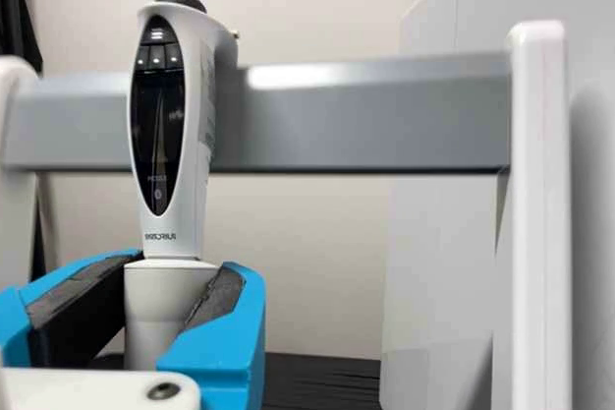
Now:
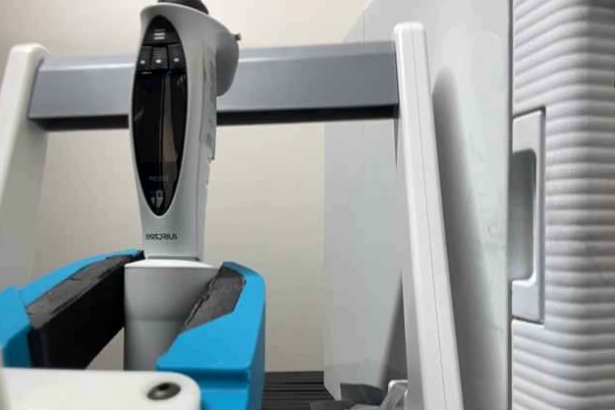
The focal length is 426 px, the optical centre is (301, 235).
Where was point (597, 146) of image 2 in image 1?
out of view
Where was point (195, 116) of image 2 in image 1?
moved
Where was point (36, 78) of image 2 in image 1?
[10, 107]
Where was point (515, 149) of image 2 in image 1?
out of view
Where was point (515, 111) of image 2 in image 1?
out of view
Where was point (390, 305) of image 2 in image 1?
[463, 379]
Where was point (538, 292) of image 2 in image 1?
out of view
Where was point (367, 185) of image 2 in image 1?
[446, 208]
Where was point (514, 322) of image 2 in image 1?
out of view
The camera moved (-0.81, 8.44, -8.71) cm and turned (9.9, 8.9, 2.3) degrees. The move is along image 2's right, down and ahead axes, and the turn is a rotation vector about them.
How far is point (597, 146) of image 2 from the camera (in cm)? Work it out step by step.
Same point in image 1: out of view, so can't triangulate
Estimated depth ≈ 20.9 cm
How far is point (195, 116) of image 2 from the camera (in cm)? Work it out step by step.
Same point in image 1: it moved, so can't triangulate
Estimated depth ≈ 12.8 cm
